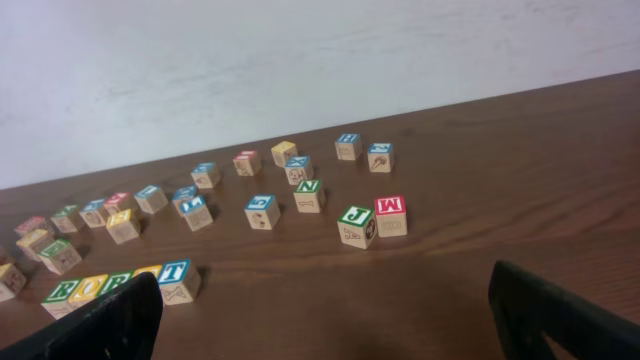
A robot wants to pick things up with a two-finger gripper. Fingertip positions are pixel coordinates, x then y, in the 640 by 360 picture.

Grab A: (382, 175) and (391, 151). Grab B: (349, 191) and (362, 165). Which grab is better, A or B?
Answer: A

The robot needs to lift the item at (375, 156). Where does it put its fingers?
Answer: [[360, 162], [405, 161]]

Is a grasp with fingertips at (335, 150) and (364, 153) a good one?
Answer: Yes

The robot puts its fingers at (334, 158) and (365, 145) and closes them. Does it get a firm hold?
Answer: Yes

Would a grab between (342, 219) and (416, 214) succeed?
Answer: Yes

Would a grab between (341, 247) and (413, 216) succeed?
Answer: Yes

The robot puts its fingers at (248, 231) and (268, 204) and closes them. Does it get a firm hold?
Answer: Yes

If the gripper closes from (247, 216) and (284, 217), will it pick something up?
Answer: Yes

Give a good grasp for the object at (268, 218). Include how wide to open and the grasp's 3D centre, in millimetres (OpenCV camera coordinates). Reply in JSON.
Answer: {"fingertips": [[238, 224], [290, 216]], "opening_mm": 68, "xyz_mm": [-64, 52, 399]}

